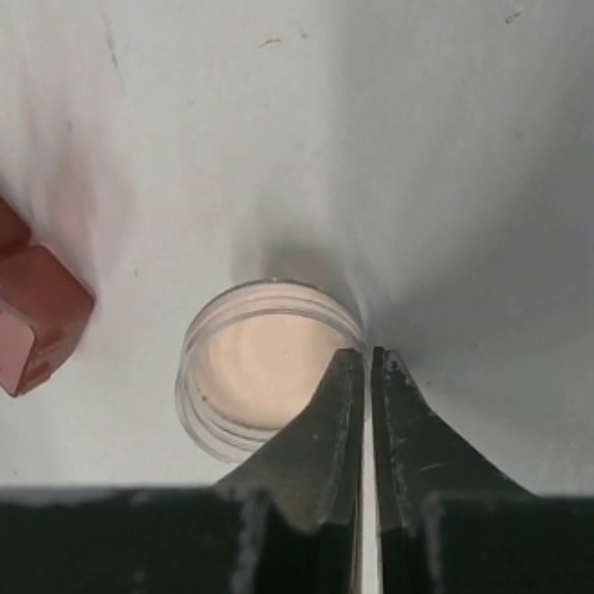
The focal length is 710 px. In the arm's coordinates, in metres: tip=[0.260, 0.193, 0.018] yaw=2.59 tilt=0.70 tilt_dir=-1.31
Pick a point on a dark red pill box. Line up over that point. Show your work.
Dark red pill box: at (37, 304)
Where the gripper would land: (384, 351)
Offset right in the image ~ -0.100 m
Offset up in the image ~ -0.006 m (measured parallel to the ground, though from here the point appears above the landing spot)
Image right, in the arm's axes = (cos(yaw), sin(yaw)) = (cos(2.59), sin(2.59)) = (-0.852, 0.524)
Image up, in the arm's axes = (-sin(yaw), cos(yaw)) = (-0.524, -0.852)
Move = offset right * image right + offset up * image up = -0.100 * (-0.852, 0.524) + (-0.006) * (-0.524, -0.852) = (0.088, -0.047) m
Goal = tip + move = (0.260, 0.193) + (0.088, -0.047) = (0.348, 0.146) m
Distance to move = sqrt(0.088**2 + (-0.047)**2) = 0.100 m
Lined up already (within 0.02 m)? 0.100 >= 0.02, so no
